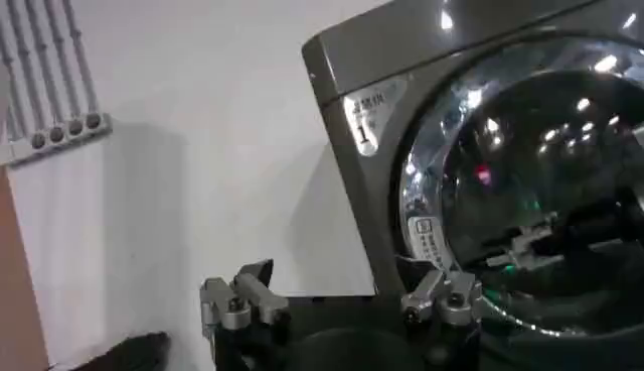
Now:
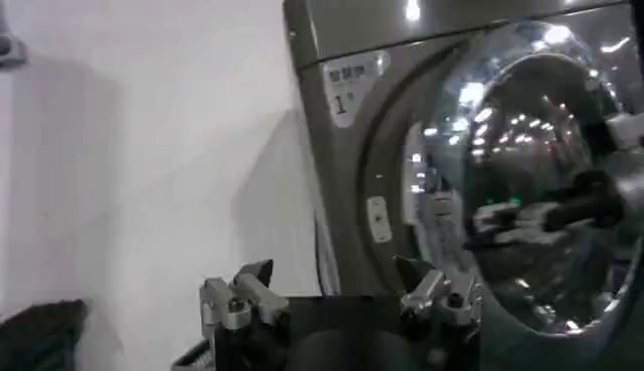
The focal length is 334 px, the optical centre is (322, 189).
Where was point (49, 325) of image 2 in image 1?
[139, 355]
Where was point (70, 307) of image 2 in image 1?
[156, 339]
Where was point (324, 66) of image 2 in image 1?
[345, 99]
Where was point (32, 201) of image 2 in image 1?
[121, 246]
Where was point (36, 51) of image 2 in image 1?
[116, 120]
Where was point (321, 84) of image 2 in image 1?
[343, 117]
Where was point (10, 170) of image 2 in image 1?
[104, 221]
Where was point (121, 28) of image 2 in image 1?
[180, 88]
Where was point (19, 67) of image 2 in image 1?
[106, 134]
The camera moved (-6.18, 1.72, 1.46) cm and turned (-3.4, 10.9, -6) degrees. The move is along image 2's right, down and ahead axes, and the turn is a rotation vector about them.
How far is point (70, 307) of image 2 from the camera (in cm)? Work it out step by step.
Same point in image 1: (156, 339)
Lens distortion: small
Without the rotation = (156, 339) rotated by (3.4, -10.9, 6) degrees = (57, 310)
Disparity in x = 57 − 70 = -13 px
Pixels from centre = 57 − 322 = -265 px
Depth = (focal length × move right − pixels from centre × move ahead) / disparity = (334 × (-6.18) − (-265) × 1.46) / (-13) = (-2064.12 − (-386.9)) / (-13) = -1677.22 / (-13) = 129.0 cm
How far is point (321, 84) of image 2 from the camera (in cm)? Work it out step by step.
Same point in image 1: (343, 117)
Lens distortion: small
Without the rotation = (343, 117) rotated by (3.4, -10.9, 6) degrees = (288, 95)
Disparity in x = 288 − 321 = -33 px
Pixels from centre = 288 − 322 = -34 px
Depth = (focal length × move right − pixels from centre × move ahead) / disparity = (334 × (-6.18) − (-34) × 1.46) / (-33) = (-2064.12 − (-49.64)) / (-33) = -2014.48 / (-33) = 61.0 cm
